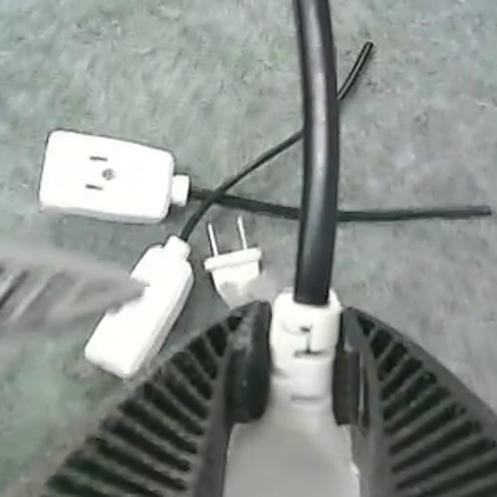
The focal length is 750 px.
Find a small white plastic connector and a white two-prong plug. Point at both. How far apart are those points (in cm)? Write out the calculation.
Small white plastic connector: at (94, 177), depth: about 29.6 cm
White two-prong plug: at (234, 269), depth: about 31.0 cm
Offset in the image plane: about 6.4 cm
Depth offset = 31.0 - 29.6 = 1.4 cm
Straight-line distance = sqrt(offset in the image plane^2 + depth offset^2) = sqrt(6.4^2 + 1.4^2) = 6.6 cm
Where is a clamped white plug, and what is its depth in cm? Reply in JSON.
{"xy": [291, 469], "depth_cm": 12.7}
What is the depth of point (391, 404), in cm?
10.4
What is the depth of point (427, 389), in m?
0.11
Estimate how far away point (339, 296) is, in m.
0.32
